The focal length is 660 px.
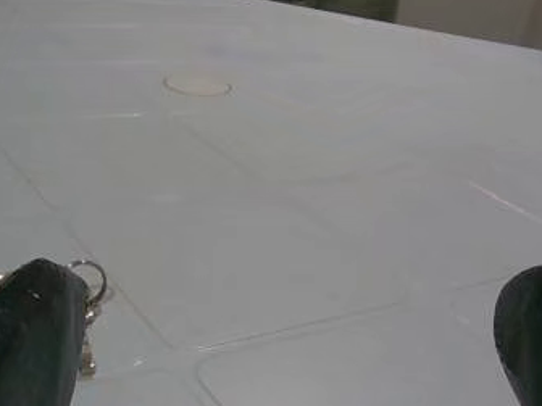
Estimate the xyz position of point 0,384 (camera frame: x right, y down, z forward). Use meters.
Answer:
(-0.029, 0.019, 0.067)

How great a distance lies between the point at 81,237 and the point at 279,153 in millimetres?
151

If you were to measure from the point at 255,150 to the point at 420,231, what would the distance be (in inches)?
4.50

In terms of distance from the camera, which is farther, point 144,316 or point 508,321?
point 144,316

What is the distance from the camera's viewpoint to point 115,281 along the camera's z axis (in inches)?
9.86

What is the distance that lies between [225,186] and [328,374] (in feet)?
0.481

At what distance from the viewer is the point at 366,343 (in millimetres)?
238

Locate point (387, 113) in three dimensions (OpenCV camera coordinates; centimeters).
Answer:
(8.4, -6.5, 49.5)

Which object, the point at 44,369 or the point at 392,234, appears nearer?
the point at 44,369

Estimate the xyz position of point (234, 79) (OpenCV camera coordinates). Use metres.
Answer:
(-0.030, -0.095, 0.519)

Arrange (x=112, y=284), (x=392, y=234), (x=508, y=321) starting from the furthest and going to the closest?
(x=392, y=234), (x=112, y=284), (x=508, y=321)

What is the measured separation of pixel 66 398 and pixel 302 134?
34.7cm

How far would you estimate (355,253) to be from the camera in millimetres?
297

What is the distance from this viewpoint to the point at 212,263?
0.273 metres

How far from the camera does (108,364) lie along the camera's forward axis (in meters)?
0.209

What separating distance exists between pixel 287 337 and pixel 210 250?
6.4 cm

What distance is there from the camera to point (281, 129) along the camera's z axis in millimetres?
432

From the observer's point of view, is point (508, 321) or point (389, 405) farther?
point (389, 405)

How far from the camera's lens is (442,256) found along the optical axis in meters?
0.306

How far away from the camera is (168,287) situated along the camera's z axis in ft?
0.827

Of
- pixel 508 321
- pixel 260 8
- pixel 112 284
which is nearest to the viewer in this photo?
pixel 508 321

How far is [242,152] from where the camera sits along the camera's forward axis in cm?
38.9

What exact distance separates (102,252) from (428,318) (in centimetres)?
13.3
